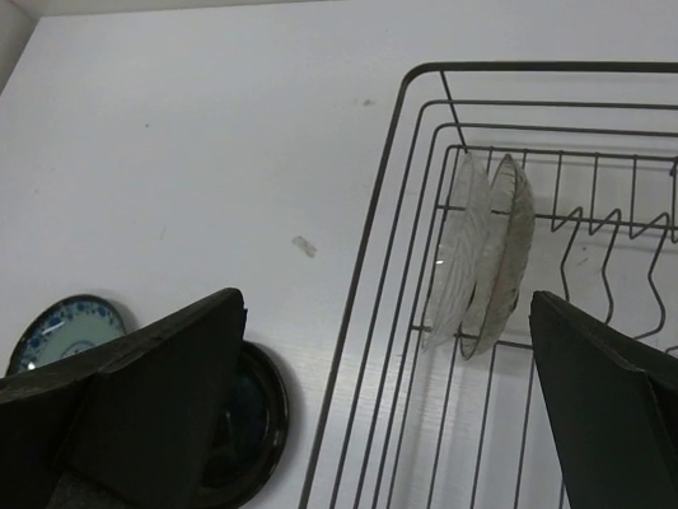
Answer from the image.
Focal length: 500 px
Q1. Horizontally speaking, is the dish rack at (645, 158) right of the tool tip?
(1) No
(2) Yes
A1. (2) Yes

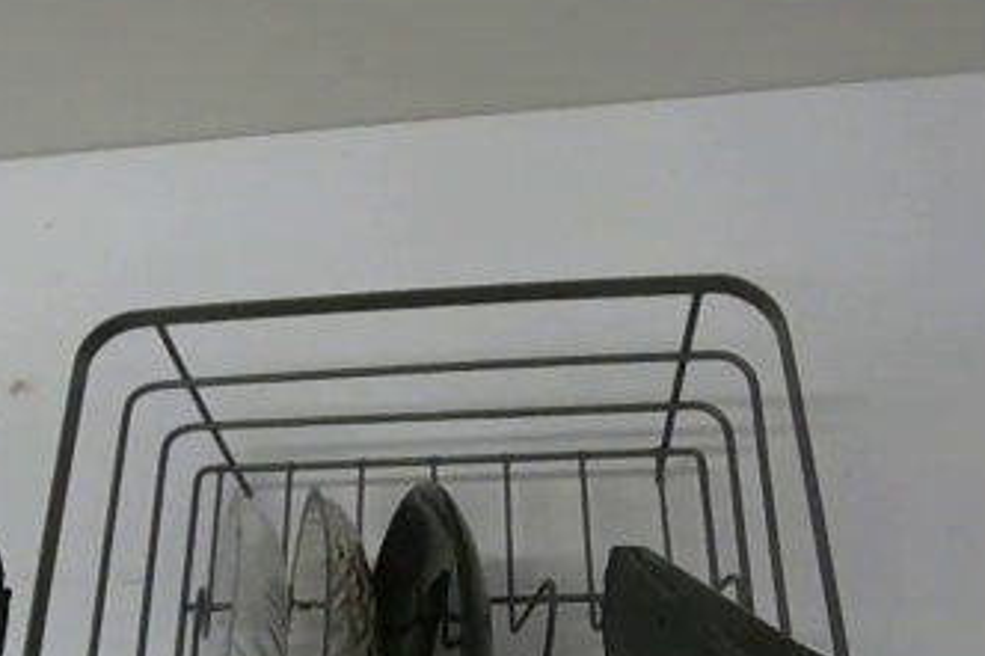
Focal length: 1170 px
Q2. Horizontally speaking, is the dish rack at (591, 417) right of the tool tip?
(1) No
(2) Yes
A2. (2) Yes

